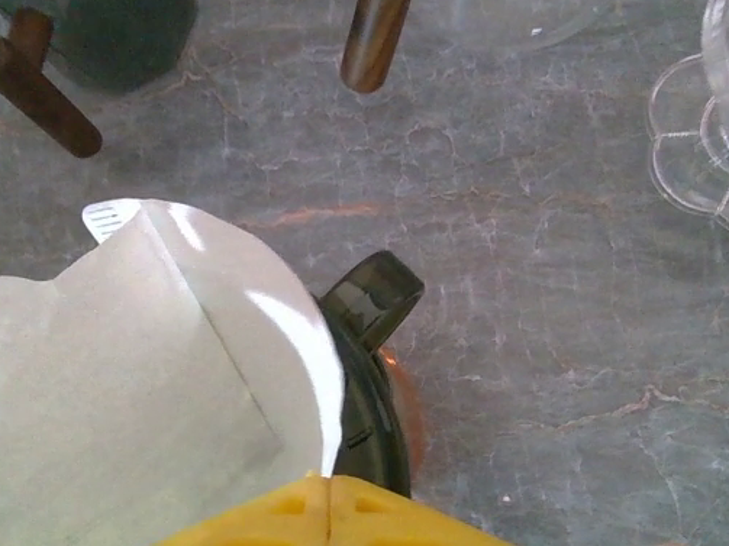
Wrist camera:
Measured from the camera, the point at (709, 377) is 25.7 centimeters away.
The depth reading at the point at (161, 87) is 32.1 centimeters.
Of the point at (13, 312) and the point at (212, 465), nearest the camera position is the point at (13, 312).
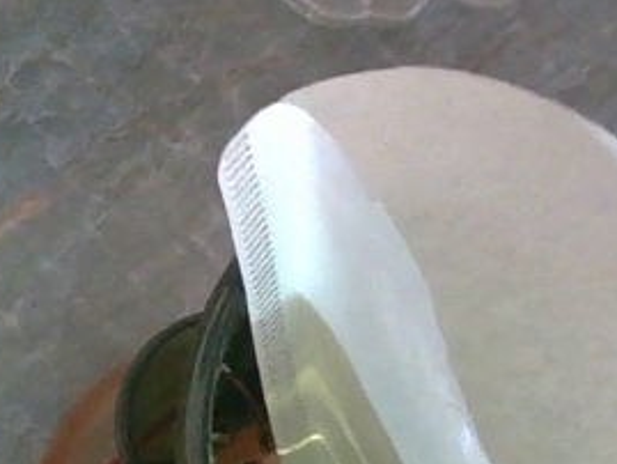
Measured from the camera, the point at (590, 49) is 44.8 centimeters away.
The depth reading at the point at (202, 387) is 14.4 centimeters.
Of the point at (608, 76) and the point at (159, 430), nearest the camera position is the point at (159, 430).
